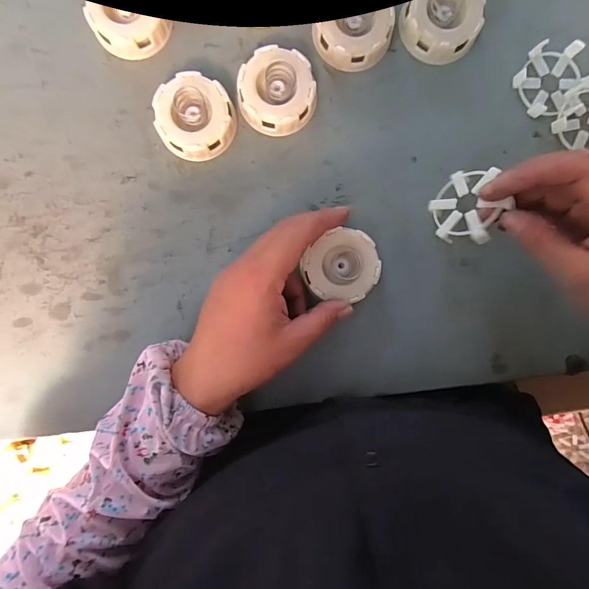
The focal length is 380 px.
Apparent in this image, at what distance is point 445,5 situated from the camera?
0.298m

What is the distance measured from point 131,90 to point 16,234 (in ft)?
0.495

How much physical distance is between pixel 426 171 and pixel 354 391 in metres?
0.194

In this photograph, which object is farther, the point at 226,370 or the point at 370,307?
the point at 370,307

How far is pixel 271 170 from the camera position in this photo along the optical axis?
1.038 feet

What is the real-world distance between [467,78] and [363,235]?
163mm

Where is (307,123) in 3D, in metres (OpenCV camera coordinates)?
(0.011, -0.140, 0.311)

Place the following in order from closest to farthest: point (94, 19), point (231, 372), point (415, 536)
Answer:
point (415, 536) → point (231, 372) → point (94, 19)

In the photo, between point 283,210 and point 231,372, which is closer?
point 231,372

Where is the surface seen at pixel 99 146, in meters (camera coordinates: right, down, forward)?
(-0.160, -0.122, 0.312)

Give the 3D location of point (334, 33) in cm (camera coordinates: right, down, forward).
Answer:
(3.1, -20.2, 29.3)

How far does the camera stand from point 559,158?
226 mm

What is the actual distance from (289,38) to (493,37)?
17.1 centimetres

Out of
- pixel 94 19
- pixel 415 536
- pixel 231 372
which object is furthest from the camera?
pixel 94 19

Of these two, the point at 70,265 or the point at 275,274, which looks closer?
the point at 275,274

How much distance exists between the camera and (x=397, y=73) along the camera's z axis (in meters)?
0.317

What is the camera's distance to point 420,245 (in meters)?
0.316

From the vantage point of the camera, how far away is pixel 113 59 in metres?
0.309

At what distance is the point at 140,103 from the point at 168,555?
1.052 ft

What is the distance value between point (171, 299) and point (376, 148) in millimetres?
212

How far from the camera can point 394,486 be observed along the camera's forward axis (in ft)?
0.653

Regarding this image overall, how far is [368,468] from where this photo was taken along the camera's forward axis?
209mm

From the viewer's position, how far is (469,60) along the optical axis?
0.317m
